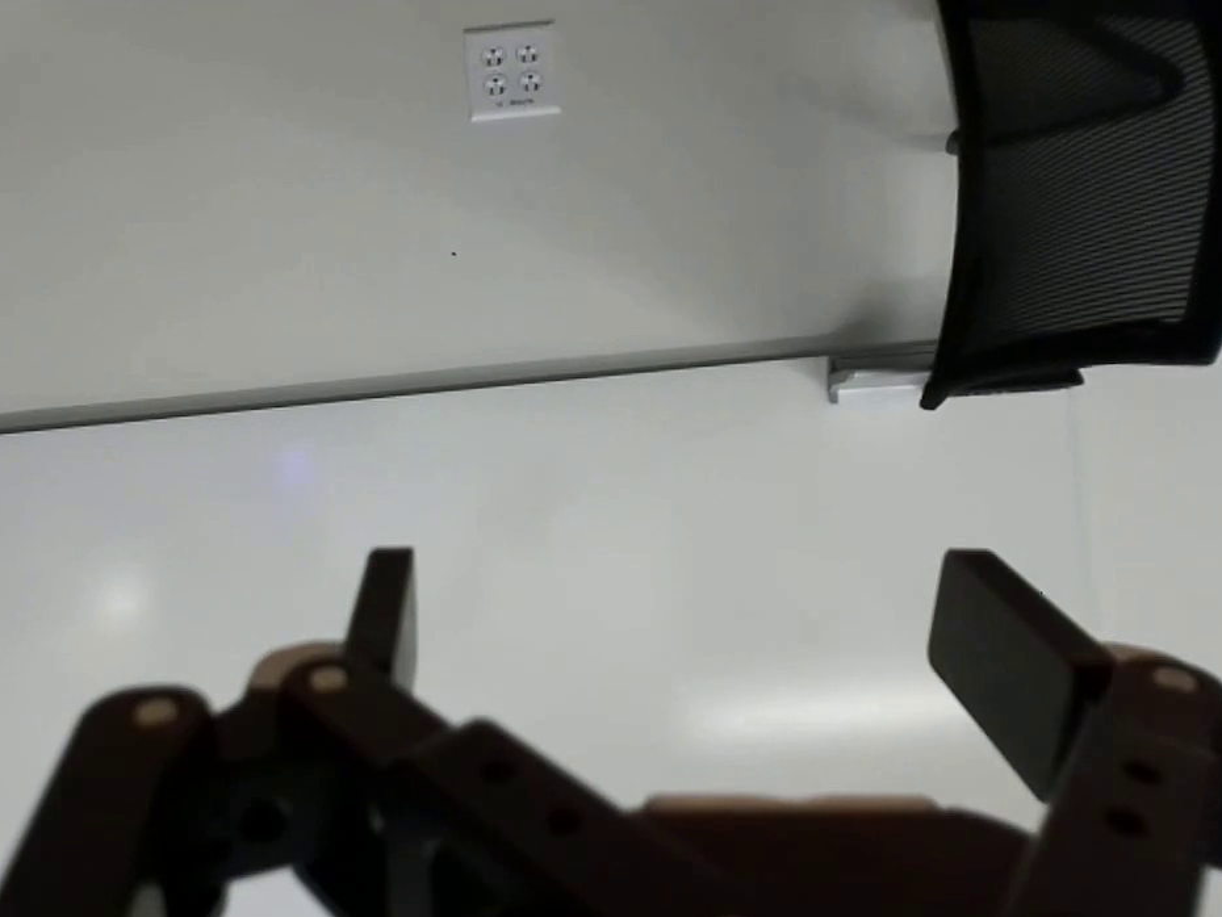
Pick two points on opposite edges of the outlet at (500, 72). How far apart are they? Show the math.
True size ≈ 11.4 cm
Edges: (468, 75), (559, 67)
Size in pixels = √((559 - 468)² + (75 - 67)²) = 91 px
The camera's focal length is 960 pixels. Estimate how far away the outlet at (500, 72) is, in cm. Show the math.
Depth = focal length · true size / size in pixels = 960 · 11.4 / 91 = 120.3 cm
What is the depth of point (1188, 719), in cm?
10.7
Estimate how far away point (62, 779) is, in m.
0.10
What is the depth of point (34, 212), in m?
1.22
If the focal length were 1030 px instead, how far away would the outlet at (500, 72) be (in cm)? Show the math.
Depth = focal length · true size / size in pixels = 1030 · 11.4 / 91 = 129.0 cm
